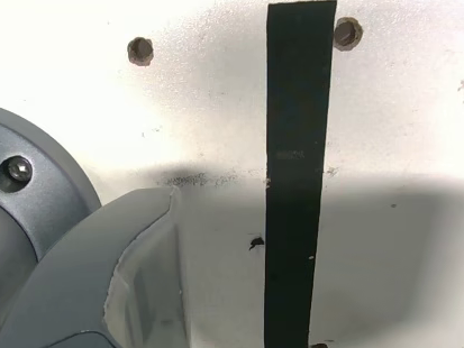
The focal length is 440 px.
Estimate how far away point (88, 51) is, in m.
0.145
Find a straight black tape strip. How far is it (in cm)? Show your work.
Pixel: (300, 174)
Edges: (267, 175), (322, 179)
Span in pixels = sqrt((322 - 267)**2 + (179 - 175)**2) = 55 px
Real span ~ 2.0 cm
Distance = focal length * real span / span in pixels = 440 * 2.0 / 55 = 16.0 cm
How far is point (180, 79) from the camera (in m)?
0.146
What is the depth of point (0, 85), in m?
0.156
